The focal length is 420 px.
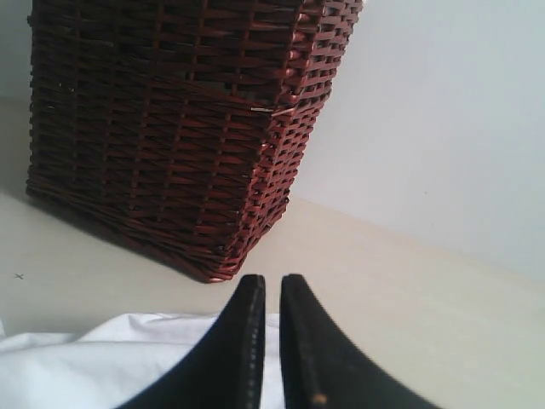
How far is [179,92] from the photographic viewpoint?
38.7 cm

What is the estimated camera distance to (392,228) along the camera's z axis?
27.28 inches

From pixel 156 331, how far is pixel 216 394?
33.5 centimetres

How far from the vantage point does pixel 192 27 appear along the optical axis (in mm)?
360

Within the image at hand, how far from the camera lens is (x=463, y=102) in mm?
598

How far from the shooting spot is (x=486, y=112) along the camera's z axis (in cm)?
59.4

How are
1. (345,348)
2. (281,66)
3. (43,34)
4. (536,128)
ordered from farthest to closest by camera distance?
(536,128) > (43,34) > (281,66) > (345,348)

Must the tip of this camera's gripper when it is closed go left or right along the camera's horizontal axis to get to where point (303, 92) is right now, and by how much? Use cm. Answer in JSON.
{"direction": "right", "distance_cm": 3.2}

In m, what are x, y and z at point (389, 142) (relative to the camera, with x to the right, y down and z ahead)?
(0.182, -0.069, 0.645)

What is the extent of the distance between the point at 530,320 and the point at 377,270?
0.670 ft

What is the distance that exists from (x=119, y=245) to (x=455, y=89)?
0.49 meters

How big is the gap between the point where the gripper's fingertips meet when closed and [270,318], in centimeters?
32.1

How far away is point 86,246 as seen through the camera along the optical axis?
0.46 meters

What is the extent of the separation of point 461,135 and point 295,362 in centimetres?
60.4

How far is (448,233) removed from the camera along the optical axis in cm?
67.0

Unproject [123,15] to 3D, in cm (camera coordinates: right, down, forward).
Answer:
(-13.2, -15.4, 37.8)

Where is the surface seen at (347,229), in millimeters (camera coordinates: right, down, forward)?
(118, 64, 649)

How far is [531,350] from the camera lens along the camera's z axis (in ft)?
1.61

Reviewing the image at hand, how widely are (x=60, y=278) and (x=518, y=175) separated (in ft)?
1.98

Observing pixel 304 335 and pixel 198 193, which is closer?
pixel 304 335

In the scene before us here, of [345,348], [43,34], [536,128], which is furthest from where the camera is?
[536,128]

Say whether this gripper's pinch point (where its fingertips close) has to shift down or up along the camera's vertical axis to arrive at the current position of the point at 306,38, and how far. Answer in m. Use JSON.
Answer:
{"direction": "up", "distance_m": 0.156}

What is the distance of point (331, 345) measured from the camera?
0.263ft

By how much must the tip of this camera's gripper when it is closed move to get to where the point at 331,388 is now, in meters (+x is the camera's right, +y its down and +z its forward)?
(0.010, -0.001, -0.054)

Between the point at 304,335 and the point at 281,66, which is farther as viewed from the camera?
the point at 281,66

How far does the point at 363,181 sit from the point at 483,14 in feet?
0.92
